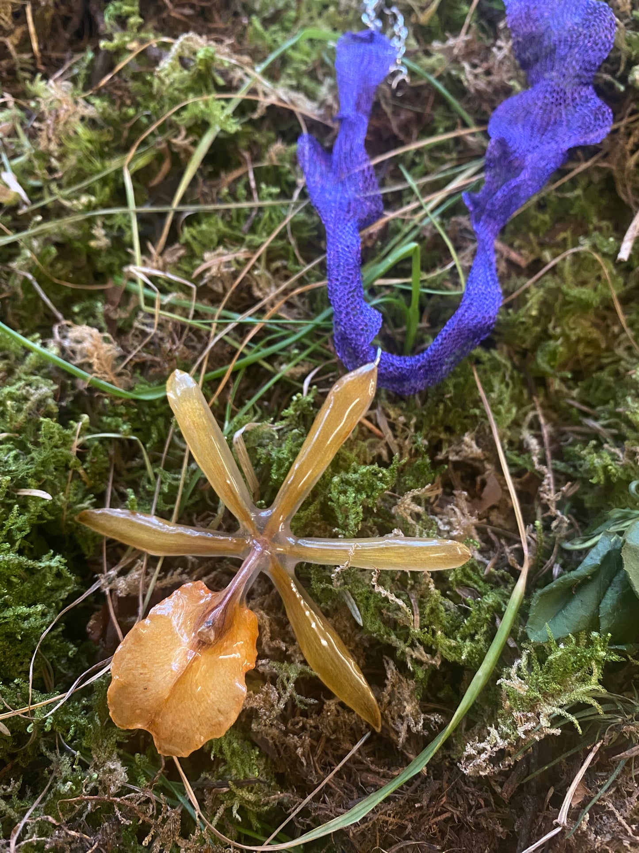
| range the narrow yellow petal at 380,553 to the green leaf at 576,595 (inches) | 1.5 |
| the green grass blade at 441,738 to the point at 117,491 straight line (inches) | 3.1 |
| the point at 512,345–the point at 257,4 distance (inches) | 4.1 |
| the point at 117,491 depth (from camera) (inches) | 5.5 |
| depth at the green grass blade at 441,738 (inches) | 4.6 |
